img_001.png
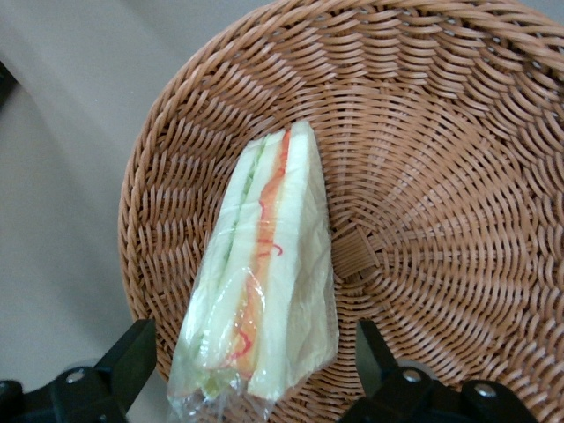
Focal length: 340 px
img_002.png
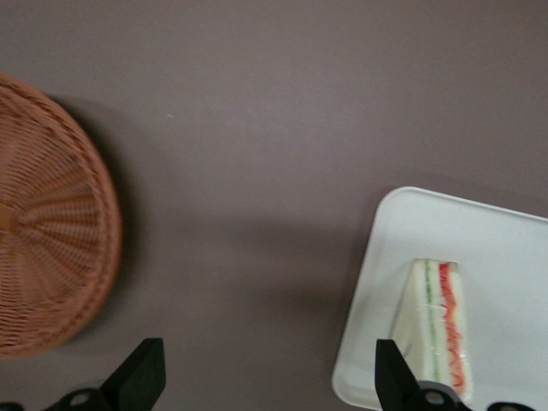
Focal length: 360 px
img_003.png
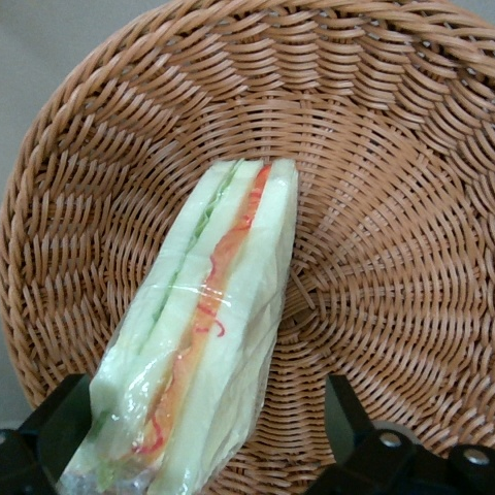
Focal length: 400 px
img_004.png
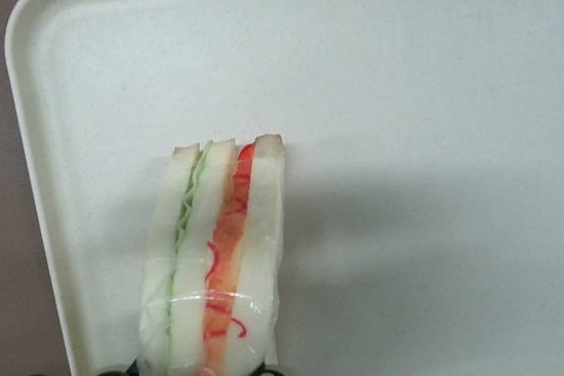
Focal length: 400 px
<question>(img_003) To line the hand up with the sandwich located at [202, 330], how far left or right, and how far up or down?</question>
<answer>Left by 0.002 meters; up by 0.025 meters.</answer>
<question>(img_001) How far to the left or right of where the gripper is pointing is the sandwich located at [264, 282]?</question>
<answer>Right by 0.004 meters.</answer>
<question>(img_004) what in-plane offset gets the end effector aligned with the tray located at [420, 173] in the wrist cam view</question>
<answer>Right by 0.105 meters; up by 0.068 meters.</answer>
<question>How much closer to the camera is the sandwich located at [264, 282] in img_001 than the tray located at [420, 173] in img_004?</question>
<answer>0.055 meters.</answer>
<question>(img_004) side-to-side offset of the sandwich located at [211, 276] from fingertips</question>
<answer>Right by 0.003 meters.</answer>
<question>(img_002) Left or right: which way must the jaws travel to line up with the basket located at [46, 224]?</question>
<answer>Left.</answer>
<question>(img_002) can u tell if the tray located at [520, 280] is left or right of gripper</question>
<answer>Right.</answer>
